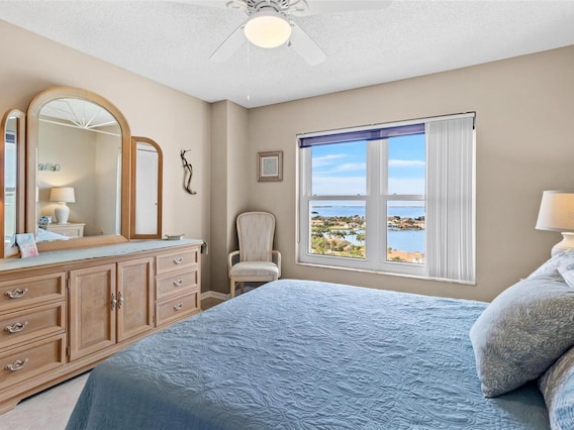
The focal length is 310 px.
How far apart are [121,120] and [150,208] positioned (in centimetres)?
89

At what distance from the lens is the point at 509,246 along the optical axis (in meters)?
2.87

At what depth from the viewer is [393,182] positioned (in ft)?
11.4

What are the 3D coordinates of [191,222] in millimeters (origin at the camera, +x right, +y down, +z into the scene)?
(-1185, 95, 3833)

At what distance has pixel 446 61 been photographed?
2877 millimetres

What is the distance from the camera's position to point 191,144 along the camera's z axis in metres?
3.81

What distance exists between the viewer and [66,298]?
211cm

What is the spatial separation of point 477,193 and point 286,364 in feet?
8.73

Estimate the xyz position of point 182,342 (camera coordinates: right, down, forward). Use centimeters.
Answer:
(-44, 54, 130)

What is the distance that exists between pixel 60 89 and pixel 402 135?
10.5 ft

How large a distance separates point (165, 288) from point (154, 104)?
196cm

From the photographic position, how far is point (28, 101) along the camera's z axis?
2.36 metres

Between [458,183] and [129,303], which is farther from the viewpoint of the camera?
[458,183]

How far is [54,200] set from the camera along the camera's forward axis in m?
2.49

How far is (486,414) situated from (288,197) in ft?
10.7

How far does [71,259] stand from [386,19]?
2.78 m

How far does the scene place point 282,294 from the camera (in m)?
2.03

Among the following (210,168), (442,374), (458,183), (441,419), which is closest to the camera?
(441,419)

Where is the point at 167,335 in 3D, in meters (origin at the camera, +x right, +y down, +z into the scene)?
(-0.53, 0.54, 1.37)

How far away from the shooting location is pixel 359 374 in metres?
1.09

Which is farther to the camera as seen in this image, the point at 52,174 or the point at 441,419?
the point at 52,174

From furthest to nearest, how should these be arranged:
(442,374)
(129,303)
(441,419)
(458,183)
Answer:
1. (458,183)
2. (129,303)
3. (442,374)
4. (441,419)
